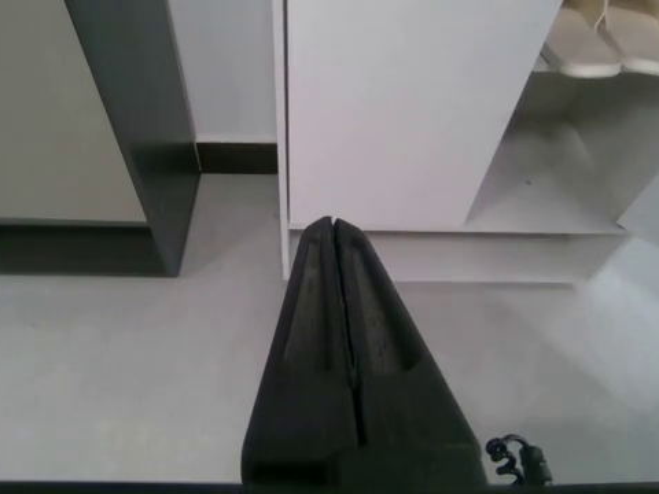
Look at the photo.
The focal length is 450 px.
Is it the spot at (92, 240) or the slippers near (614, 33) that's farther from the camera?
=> spot at (92, 240)
